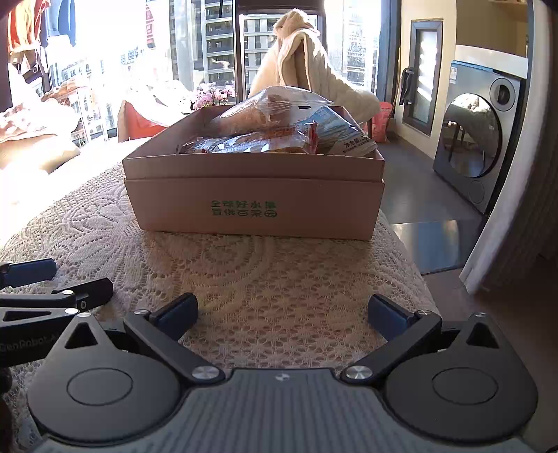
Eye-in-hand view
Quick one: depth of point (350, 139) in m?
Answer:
0.18 m
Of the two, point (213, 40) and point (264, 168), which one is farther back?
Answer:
point (213, 40)
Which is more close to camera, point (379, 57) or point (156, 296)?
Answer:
point (156, 296)
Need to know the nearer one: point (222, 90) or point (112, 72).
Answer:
point (222, 90)
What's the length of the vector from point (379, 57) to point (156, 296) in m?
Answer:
2.63 m
